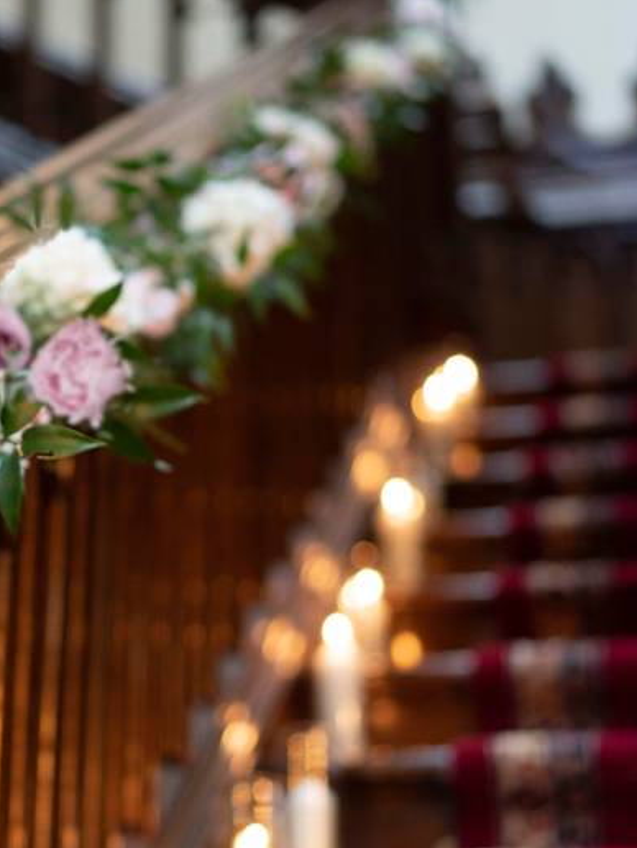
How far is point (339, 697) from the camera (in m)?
2.512
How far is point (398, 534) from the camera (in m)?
3.121
